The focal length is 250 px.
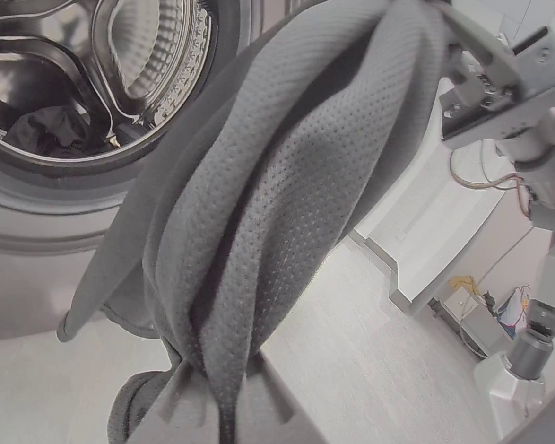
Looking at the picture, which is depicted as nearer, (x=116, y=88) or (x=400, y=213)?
(x=116, y=88)

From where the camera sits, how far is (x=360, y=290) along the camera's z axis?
1418 millimetres

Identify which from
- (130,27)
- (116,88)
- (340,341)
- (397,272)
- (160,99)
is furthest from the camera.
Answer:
(397,272)

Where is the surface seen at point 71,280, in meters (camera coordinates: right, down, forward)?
(-0.282, 0.090, 0.264)

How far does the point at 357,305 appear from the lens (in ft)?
4.019

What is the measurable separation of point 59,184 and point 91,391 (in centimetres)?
33.5

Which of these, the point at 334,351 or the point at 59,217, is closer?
the point at 59,217

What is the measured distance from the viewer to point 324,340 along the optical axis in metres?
0.812

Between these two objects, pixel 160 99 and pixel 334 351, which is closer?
pixel 160 99

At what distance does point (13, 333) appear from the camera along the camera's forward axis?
0.228 m

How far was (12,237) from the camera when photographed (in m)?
0.168

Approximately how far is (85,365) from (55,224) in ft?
0.890

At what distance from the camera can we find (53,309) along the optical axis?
268mm

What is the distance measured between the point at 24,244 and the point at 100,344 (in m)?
0.256

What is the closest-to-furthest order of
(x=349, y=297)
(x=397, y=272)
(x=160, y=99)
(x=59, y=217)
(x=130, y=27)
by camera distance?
(x=59, y=217) → (x=130, y=27) → (x=160, y=99) → (x=349, y=297) → (x=397, y=272)

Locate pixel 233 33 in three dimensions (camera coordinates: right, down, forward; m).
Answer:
(-0.039, -0.204, 0.218)

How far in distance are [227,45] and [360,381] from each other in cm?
92.7

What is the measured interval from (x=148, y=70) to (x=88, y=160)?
30.2 centimetres

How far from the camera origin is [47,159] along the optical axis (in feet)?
0.674

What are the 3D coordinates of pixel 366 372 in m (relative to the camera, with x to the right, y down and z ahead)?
(0.323, 0.516, 0.782)

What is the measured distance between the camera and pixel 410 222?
229.3 cm

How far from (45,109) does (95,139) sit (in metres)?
0.101

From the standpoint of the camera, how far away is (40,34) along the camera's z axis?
0.201m
